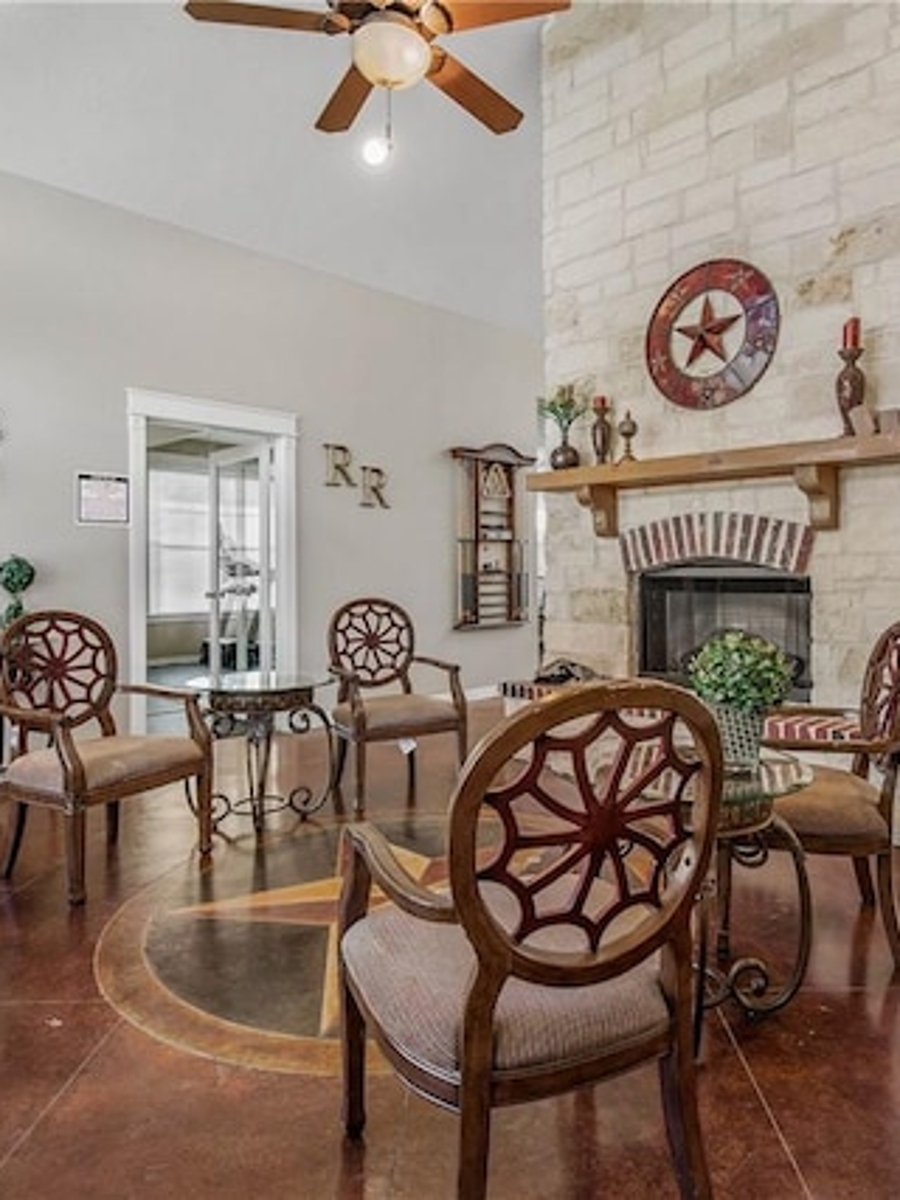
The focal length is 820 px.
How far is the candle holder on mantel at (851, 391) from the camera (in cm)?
341.0
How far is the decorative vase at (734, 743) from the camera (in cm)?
198.3
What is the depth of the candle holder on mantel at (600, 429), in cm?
439.1
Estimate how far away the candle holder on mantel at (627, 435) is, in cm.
431.6
